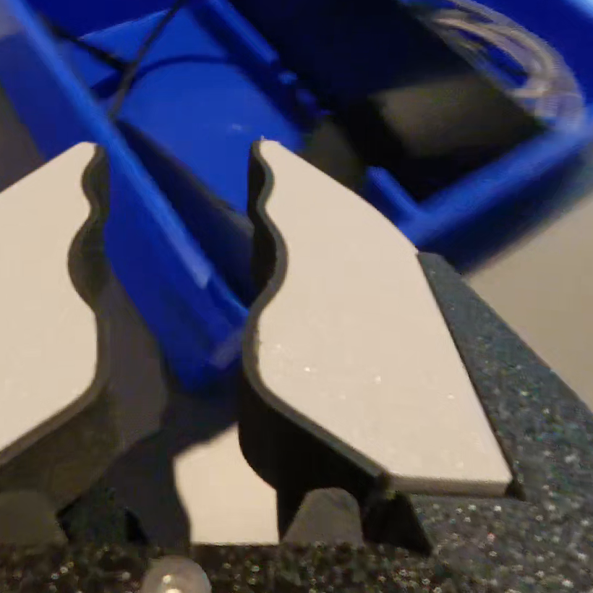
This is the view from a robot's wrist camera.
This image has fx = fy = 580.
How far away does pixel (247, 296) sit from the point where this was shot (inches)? 7.1 inches
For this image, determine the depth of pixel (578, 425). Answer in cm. 8.1 centimetres
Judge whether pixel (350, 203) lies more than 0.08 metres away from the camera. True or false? true
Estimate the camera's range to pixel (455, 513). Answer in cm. 7.0 centimetres
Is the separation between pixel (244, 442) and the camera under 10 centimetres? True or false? true
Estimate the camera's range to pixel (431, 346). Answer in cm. 8.7 centimetres
